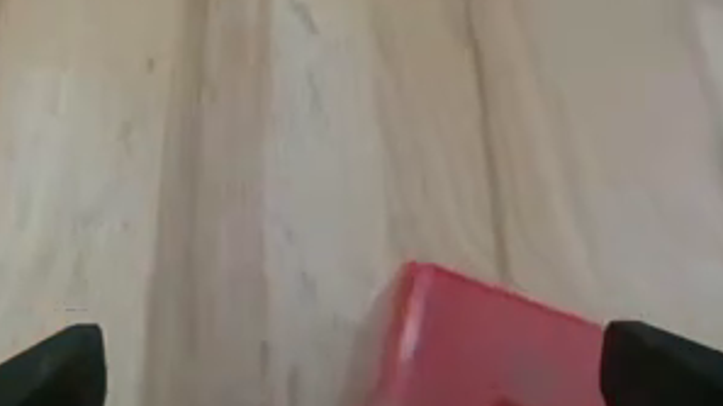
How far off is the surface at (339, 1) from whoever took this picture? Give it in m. The camera is separated from the surface at (339, 1) by 0.192 m.
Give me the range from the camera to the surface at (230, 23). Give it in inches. The surface at (230, 23) has a depth from the camera of 7.1 in.
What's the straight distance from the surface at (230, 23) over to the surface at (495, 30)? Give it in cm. The 3D distance between the surface at (230, 23) and the surface at (495, 30) comes to 6.7 cm.
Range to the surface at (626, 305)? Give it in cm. From where the picture was taken, the surface at (626, 305) is about 17.5 cm away.
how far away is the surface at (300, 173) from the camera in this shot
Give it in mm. Looking through the camera, the surface at (300, 173) is about 168 mm away.
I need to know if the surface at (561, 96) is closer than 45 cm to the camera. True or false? True
